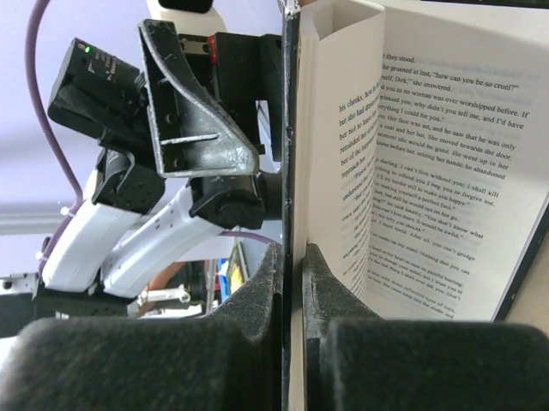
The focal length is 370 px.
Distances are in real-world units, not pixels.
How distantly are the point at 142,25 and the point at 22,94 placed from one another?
0.502 m

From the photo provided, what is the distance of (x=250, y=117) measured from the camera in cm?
30.2

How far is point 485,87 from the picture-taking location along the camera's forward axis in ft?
0.572

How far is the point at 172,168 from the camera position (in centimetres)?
25.5

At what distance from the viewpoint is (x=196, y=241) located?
0.477 meters

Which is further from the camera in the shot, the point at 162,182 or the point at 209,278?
the point at 209,278

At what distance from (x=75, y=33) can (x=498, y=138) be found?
2.019 ft

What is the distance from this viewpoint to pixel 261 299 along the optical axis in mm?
88

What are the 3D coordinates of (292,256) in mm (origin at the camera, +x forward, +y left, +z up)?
(114, -6, -16)

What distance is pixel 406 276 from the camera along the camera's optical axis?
252 mm

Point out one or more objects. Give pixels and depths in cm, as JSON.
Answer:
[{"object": "open pages", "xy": [434, 171], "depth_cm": 20.8}]

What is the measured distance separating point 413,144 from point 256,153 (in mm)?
89

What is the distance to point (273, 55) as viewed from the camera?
29.0cm

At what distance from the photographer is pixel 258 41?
0.978 feet

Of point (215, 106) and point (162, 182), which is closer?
point (215, 106)

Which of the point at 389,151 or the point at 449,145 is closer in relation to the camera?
the point at 449,145

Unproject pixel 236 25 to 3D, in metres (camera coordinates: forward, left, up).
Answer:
(0.621, 0.062, 0.298)

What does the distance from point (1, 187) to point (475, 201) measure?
795 mm
